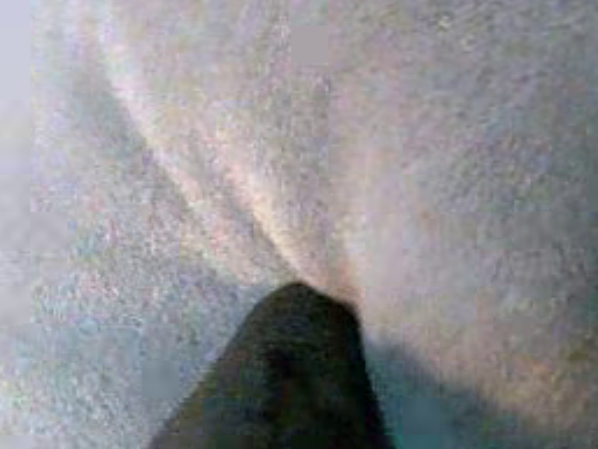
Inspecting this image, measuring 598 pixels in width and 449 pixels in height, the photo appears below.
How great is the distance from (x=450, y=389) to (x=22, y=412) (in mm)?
68

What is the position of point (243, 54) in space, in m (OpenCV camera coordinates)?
(-0.004, -0.014, 0.082)

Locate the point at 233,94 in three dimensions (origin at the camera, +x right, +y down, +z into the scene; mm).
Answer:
(-5, -11, 84)

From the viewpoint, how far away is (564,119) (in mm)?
64

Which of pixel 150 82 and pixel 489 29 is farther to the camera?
pixel 150 82

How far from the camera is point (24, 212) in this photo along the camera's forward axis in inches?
4.74

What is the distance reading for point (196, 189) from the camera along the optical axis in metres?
0.096

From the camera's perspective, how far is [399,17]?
0.069m

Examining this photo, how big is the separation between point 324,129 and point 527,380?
26mm

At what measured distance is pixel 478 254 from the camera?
6.8 cm

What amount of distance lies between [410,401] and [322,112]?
0.96 inches

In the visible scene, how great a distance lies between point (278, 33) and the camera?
78 mm

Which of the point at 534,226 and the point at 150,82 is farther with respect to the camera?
the point at 150,82

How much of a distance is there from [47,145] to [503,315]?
0.214ft

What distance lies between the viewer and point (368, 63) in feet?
0.235

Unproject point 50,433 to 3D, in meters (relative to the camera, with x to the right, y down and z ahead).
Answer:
(-0.029, 0.025, 0.120)

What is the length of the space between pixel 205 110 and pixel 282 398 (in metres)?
0.030

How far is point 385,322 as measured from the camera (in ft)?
0.247

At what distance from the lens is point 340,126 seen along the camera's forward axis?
7.5cm

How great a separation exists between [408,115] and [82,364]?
0.204 ft
